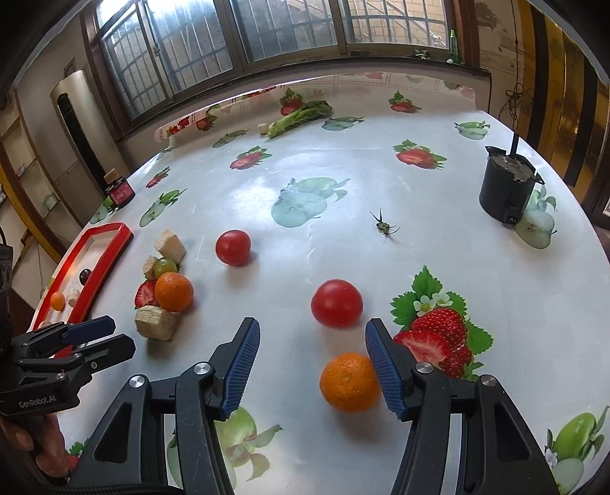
If someone at the camera is told to take the leftmost of the two, which do they pick, the green tomato located at (x=164, y=265) or the red tomato located at (x=335, y=301)?
1) the red tomato
2) the green tomato
Answer: 2) the green tomato
To check whether a tray fits between them, you run a ruler from the green tomato located at (x=164, y=265) toward the red tomato located at (x=335, y=301). Which way in the picture does it point, right or left?
1) left
2) right
Answer: 2) right
